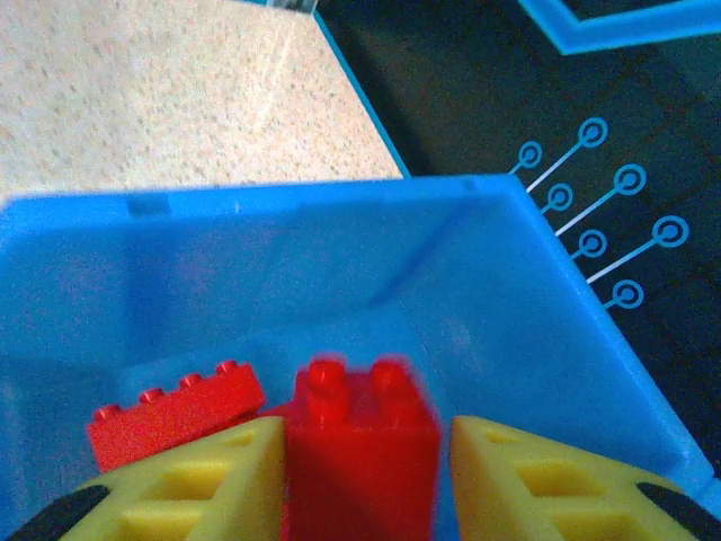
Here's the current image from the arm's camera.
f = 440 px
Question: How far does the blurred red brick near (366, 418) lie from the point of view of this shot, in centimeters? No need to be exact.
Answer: 9 cm

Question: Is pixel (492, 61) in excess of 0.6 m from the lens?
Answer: no

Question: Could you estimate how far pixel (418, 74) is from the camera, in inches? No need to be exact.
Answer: 15 in

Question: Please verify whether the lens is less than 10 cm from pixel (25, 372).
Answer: no

